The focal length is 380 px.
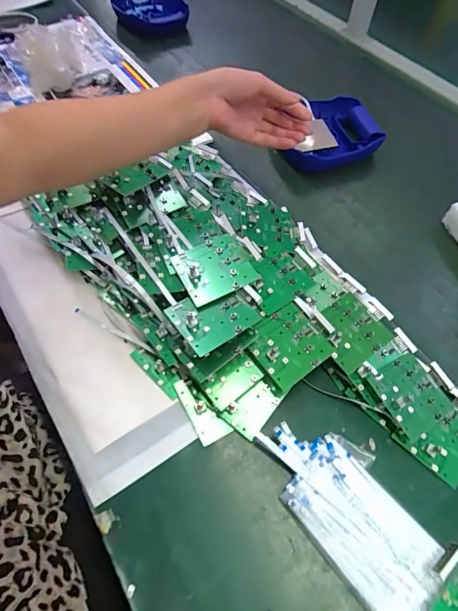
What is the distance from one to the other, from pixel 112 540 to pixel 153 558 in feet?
0.13

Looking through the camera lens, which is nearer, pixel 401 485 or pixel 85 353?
pixel 401 485

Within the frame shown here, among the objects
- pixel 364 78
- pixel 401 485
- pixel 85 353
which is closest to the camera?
pixel 401 485

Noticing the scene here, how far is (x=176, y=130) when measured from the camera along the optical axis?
41.9 centimetres

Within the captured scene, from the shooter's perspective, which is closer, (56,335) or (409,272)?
(56,335)

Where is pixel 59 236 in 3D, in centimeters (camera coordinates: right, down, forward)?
(-22.4, -9.1, 50.5)

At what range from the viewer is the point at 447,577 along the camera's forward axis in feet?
1.10

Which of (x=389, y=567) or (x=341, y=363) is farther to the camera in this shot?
(x=341, y=363)

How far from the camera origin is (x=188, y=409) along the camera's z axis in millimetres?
416

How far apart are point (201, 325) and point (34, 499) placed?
25.1cm

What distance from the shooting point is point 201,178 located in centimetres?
58.3

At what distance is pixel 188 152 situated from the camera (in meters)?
0.64

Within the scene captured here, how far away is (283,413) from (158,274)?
0.683 ft

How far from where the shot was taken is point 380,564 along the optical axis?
0.35 m

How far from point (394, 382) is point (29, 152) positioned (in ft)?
1.51

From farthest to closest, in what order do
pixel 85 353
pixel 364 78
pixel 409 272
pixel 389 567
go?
pixel 364 78 > pixel 409 272 > pixel 85 353 > pixel 389 567

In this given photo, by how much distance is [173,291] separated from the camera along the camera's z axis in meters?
0.44

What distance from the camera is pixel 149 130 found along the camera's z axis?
41.1cm

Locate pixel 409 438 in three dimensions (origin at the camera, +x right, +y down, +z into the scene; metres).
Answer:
(0.191, 0.140, 0.404)

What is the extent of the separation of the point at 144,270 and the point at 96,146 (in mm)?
142

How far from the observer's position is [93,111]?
403mm

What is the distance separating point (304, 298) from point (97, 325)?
10.09 inches

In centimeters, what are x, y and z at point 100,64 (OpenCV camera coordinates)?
(-29.9, -56.1, 88.6)
